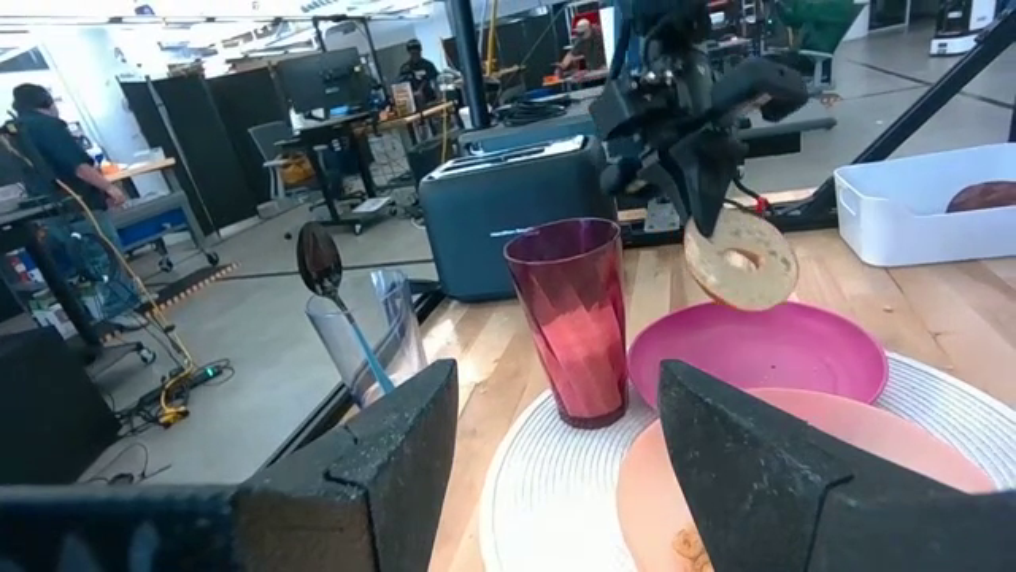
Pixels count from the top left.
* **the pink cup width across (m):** 0.074
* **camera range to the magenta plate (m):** 0.445
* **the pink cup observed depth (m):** 0.379
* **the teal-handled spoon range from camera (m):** 0.416
